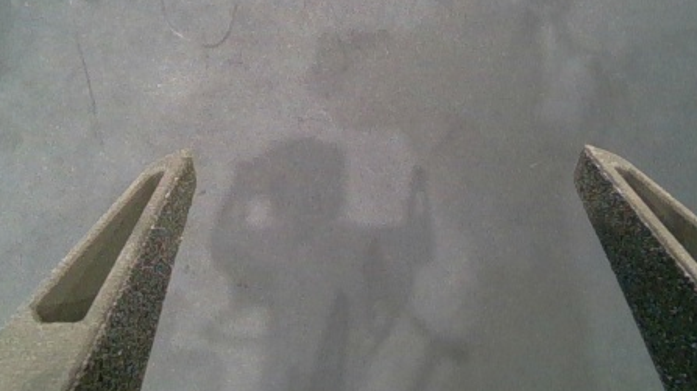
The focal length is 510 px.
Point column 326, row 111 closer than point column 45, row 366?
No
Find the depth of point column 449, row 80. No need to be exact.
Approximately 30 cm
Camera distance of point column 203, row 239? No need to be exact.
Approximately 30 cm
